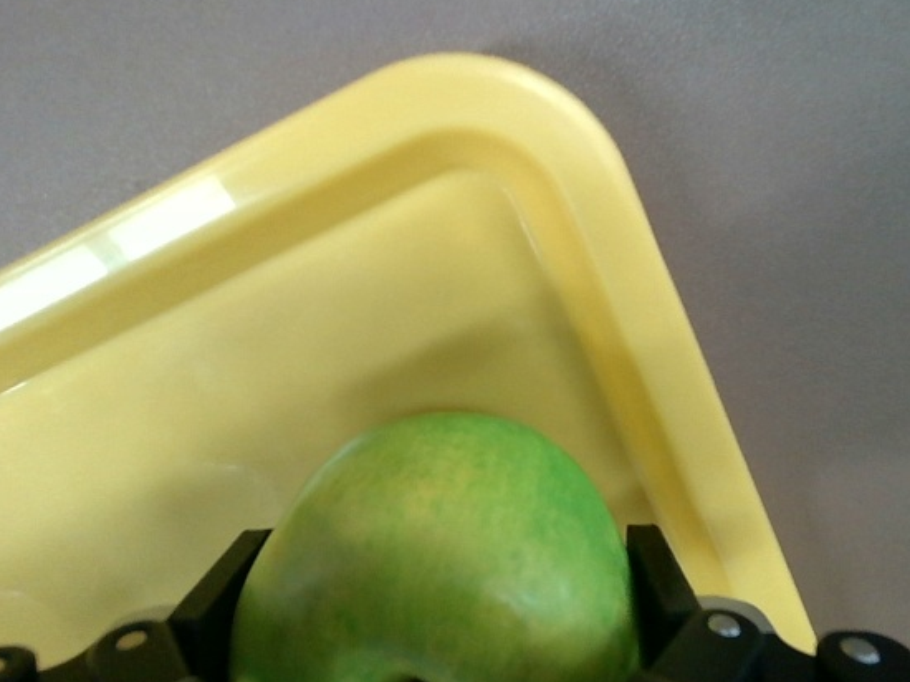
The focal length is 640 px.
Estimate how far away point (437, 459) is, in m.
0.122
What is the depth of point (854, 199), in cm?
15.5
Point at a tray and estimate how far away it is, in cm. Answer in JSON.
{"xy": [432, 240], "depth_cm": 15.4}
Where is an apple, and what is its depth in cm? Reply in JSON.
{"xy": [447, 566], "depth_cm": 10.8}
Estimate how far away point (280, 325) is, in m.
0.162
